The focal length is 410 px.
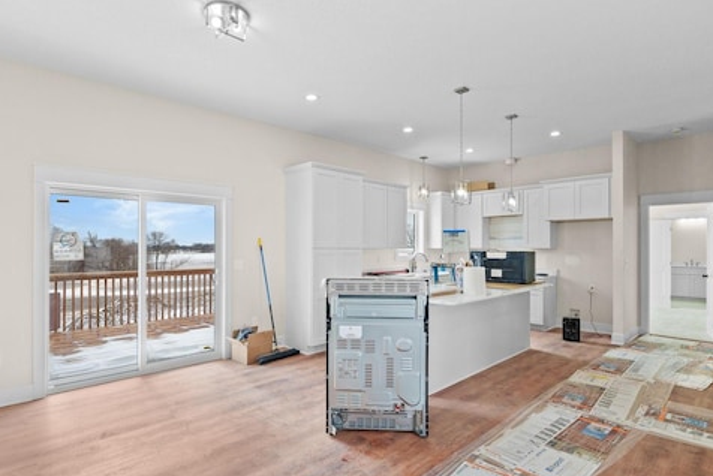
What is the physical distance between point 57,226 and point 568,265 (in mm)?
7101

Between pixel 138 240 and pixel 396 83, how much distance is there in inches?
122

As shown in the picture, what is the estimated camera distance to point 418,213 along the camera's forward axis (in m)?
7.85

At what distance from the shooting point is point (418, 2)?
265cm

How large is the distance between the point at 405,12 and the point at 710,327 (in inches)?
256

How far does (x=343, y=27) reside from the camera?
294 cm

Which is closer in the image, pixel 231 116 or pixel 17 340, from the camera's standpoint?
pixel 17 340

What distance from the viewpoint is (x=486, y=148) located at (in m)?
6.72

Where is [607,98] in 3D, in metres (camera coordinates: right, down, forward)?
(2.67, -1.50, 4.44)

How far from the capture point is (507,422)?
322 centimetres

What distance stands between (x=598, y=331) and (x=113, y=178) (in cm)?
703

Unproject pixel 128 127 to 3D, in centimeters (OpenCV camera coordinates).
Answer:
(-233, -112, 413)

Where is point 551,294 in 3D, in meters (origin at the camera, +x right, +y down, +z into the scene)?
(3.21, 0.92, 6.87)

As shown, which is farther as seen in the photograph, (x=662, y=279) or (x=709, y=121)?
(x=662, y=279)

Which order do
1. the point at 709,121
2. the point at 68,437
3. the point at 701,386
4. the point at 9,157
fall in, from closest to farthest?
the point at 68,437, the point at 9,157, the point at 701,386, the point at 709,121

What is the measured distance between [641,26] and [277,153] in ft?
13.0

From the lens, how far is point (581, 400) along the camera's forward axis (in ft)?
12.1

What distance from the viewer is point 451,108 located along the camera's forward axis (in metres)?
4.75

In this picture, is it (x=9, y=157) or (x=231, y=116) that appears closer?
(x=9, y=157)

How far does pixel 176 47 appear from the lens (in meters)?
3.21

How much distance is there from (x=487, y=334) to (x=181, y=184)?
3.78m

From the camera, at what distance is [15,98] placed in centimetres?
346

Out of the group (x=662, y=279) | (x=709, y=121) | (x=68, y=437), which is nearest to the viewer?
(x=68, y=437)
